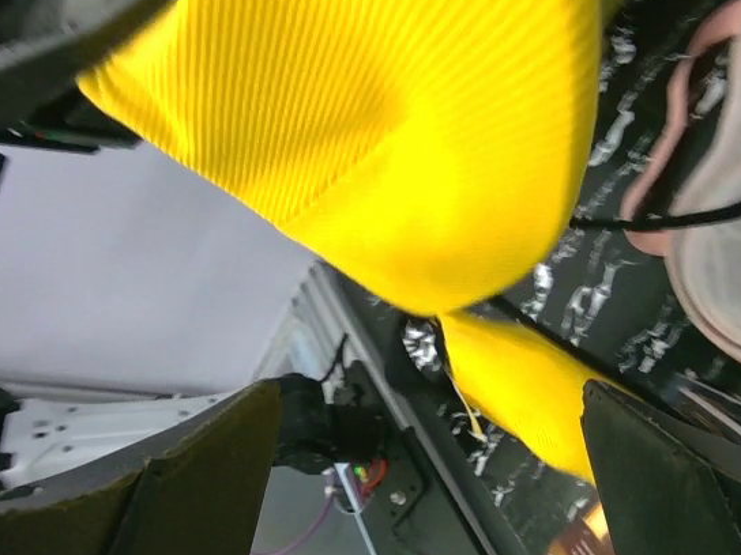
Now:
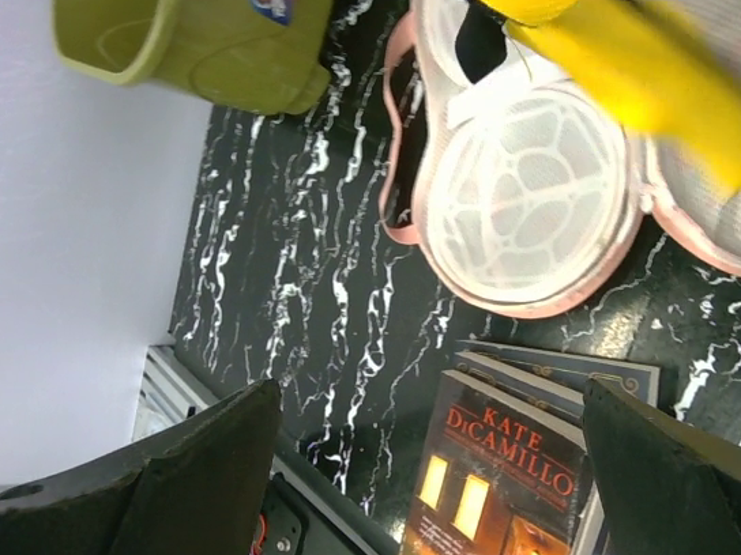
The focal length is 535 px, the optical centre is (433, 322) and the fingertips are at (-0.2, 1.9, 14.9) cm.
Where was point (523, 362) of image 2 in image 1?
out of view
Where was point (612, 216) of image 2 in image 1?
out of view
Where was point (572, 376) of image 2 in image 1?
out of view
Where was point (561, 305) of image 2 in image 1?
out of view
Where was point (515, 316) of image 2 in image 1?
out of view
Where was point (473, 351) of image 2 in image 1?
[695, 393]
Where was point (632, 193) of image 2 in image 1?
out of view
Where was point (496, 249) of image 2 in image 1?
out of view
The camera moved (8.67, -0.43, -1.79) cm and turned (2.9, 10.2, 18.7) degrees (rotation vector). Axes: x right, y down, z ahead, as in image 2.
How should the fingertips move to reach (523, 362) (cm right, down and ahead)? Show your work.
In image 1: out of view, so can't triangulate
Depth by eye: about 36.3 cm
Right of the camera = (x - centre x) * depth / focal length = (523 - 433) * 36.3 / 535 = 6.1 cm
Down from the camera = (y - centre y) * depth / focal length = (362 - 322) * 36.3 / 535 = 2.7 cm
From the fingertips = (right, down, depth) - fingertips = (6.1, 2.7, 36.3) - (-0.2, 1.9, 14.9) = (6.3, 0.8, 21.4) cm
Is that point where the fingertips would close? no
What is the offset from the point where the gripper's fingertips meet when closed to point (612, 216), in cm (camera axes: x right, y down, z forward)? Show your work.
In image 1: out of view, so can't triangulate
Depth by eye: about 31.6 cm
Right of the camera = (x - centre x) * depth / focal length = (612 - 433) * 31.6 / 535 = 10.6 cm
Down from the camera = (y - centre y) * depth / focal length = (216 - 322) * 31.6 / 535 = -6.3 cm
From the fingertips = (right, down, depth) - fingertips = (10.6, -6.3, 31.6) - (-0.2, 1.9, 14.9) = (10.8, -8.2, 16.7) cm
Is that point where the fingertips would close? no
